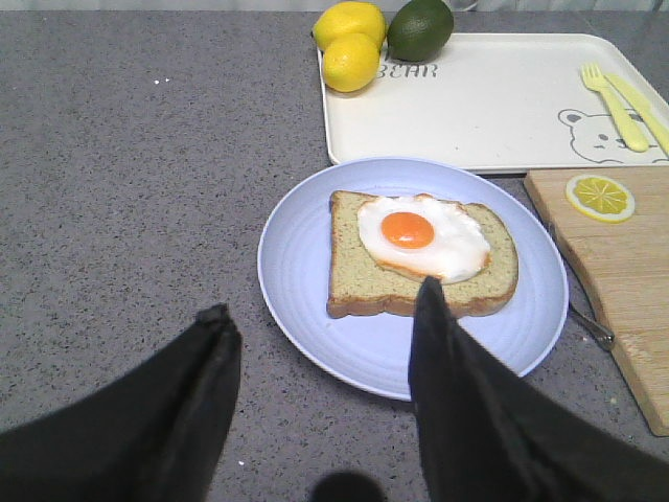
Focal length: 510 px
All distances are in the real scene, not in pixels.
range the spot at (82, 143) to the spot at (305, 458):
370 mm.
viewer distance to the spot at (78, 32):
649 mm.
the spot at (305, 458) depth from viewpoint:
304 mm.
